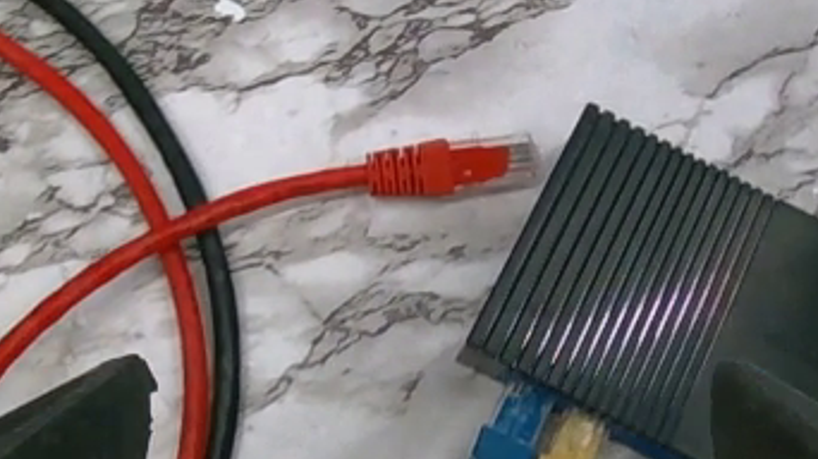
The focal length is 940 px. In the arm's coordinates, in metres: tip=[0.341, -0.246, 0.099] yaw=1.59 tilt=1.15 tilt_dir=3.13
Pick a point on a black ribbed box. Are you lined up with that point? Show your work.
Black ribbed box: at (632, 278)
Spot straight below the gripper: (419, 436)
Offset right in the image: about 0.048 m
Offset up in the image: about 0.032 m
Image right, in the arm's axes = (cos(yaw), sin(yaw)) = (cos(1.59), sin(1.59)) = (-0.019, 1.000)
Image up, in the arm's axes = (-sin(yaw), cos(yaw)) = (-1.000, -0.019)
Move = offset right * image right + offset up * image up = 0.048 * (-0.019, 1.000) + 0.032 * (-1.000, -0.019) = (-0.033, 0.047) m
Goal = tip + move = (0.341, -0.246) + (-0.033, 0.047) = (0.308, -0.199) m
Length of the move = sqrt((-0.033)^2 + 0.047^2) = 0.057 m
Lined up (within 0.02 m)? 0.057 >= 0.02, so no
